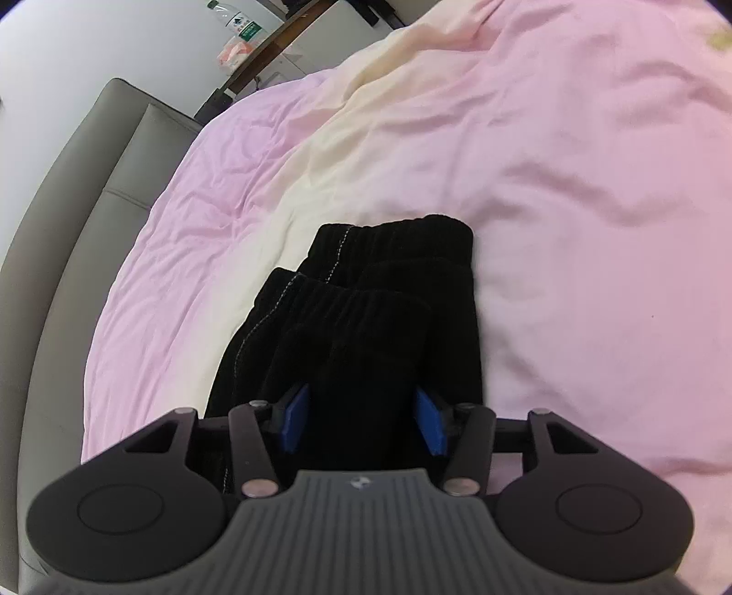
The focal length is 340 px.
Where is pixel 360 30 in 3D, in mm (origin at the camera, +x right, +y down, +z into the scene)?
(-14, -978, 923)

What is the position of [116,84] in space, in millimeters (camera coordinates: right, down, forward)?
(-753, -681, 668)

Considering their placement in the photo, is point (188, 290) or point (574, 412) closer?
point (574, 412)

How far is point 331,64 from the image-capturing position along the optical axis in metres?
0.851

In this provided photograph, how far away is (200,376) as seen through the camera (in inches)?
11.51

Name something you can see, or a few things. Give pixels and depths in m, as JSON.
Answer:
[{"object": "ribbed cuffs", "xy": [398, 243], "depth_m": 0.174}]

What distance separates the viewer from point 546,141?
5.91 inches

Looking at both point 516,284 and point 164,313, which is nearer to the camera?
point 516,284

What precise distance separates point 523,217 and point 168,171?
35.60 inches

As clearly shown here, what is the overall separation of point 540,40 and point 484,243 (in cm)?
15.9

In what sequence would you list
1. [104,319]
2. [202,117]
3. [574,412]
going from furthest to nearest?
[202,117]
[104,319]
[574,412]

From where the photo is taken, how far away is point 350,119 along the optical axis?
288 mm

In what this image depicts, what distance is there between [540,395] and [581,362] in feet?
0.067

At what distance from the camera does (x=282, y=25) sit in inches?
28.59

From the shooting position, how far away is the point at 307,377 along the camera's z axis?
14.1 cm

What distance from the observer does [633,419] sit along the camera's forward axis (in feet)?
0.289

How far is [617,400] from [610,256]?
6.0cm

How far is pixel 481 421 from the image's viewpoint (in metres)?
0.085
